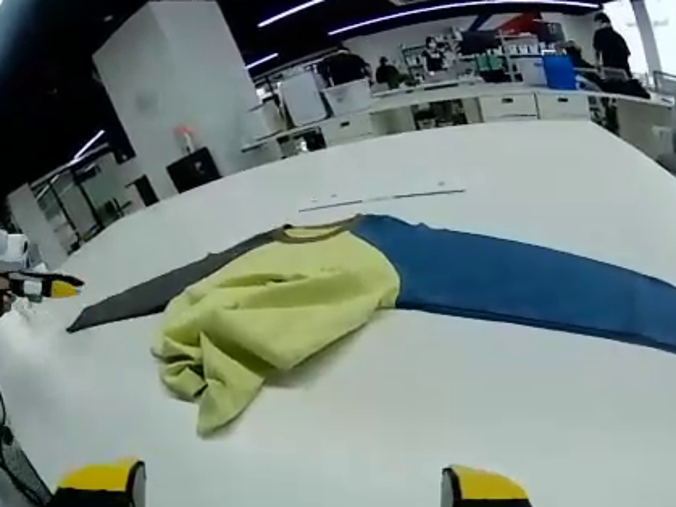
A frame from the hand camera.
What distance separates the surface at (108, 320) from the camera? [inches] 18 in
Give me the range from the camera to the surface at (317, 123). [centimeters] 239 cm
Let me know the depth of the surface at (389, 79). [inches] 197 in
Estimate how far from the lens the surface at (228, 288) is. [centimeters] 34 cm
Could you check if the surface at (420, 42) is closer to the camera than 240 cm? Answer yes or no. no
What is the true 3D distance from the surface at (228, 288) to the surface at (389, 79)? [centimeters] 556 cm
